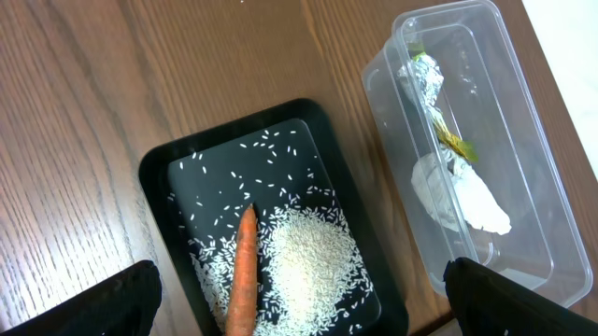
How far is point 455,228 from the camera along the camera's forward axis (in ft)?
0.932

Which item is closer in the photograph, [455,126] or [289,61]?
[289,61]

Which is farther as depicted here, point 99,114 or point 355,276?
point 355,276

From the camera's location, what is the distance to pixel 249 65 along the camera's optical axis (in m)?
0.333

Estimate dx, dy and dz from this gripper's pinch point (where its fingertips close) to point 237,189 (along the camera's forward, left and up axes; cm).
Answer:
(22.0, 6.4, 1.2)

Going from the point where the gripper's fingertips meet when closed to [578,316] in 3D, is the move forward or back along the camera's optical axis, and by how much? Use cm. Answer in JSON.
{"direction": "back", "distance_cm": 3.6}

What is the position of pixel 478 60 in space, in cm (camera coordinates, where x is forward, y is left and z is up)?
(33.6, -19.9, 12.1)

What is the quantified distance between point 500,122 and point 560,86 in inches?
8.66

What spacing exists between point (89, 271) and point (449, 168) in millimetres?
383

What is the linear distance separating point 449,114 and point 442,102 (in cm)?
1.9

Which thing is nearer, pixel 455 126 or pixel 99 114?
pixel 99 114

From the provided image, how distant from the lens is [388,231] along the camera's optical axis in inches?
13.95

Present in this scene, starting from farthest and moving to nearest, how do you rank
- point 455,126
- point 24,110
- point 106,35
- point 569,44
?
point 569,44, point 455,126, point 106,35, point 24,110

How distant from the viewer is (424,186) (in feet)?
1.019

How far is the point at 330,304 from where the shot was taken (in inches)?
12.83

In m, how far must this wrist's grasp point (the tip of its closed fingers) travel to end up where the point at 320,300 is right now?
0.254

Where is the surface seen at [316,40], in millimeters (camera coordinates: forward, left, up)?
(358, -18, 151)

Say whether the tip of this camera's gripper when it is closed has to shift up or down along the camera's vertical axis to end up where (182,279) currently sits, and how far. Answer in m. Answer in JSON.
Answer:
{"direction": "down", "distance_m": 0.069}

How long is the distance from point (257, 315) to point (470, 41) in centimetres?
37.4

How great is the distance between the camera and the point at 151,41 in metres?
0.310

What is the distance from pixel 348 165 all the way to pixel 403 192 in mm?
87

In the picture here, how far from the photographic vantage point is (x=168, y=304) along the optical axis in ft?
0.943

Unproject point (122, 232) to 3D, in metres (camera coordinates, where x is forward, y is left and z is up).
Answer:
(0.284, 0.168, -0.061)

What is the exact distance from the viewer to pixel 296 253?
32.3cm

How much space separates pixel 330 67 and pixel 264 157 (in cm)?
13.4

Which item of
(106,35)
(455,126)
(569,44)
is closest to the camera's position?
(106,35)

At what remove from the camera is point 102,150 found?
0.944 feet
